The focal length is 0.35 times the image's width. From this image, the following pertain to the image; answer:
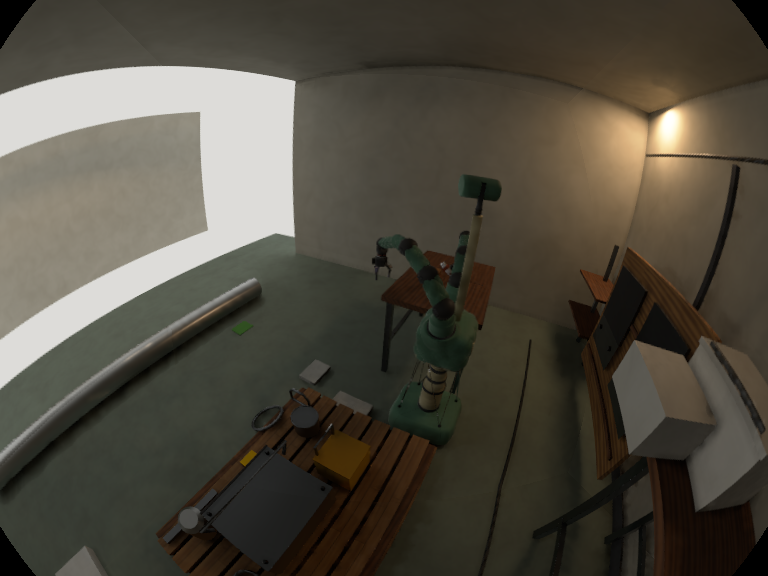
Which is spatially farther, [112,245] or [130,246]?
[130,246]

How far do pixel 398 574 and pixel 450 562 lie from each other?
1.060 ft

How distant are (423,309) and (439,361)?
53.9 centimetres

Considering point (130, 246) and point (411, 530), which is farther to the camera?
point (130, 246)

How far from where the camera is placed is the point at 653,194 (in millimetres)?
1802

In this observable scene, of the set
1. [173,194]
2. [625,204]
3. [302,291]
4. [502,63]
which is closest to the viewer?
[502,63]

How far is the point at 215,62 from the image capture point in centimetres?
200.8

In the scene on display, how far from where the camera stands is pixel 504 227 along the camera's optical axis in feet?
10.519

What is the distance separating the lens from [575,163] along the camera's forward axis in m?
2.451

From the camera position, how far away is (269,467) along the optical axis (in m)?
1.228

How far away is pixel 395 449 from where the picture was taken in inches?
66.10

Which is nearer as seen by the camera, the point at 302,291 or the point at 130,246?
the point at 302,291

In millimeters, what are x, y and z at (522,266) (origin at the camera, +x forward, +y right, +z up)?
(3297, 1841, 286)

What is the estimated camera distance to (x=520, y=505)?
131.5cm

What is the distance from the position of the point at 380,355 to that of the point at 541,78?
3.742 metres

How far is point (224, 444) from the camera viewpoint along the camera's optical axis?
1.610 m

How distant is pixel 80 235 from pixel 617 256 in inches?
362.45

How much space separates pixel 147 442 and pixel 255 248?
14.176 feet

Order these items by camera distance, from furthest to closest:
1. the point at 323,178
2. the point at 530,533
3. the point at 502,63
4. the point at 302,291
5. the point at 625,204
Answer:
the point at 323,178 → the point at 302,291 → the point at 625,204 → the point at 502,63 → the point at 530,533

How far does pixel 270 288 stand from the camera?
3.750m

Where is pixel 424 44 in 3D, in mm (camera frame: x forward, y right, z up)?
(1996, 418, 2512)

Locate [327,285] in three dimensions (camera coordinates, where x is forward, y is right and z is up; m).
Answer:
(3.942, -0.830, 0.037)

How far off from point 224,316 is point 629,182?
210.72 inches
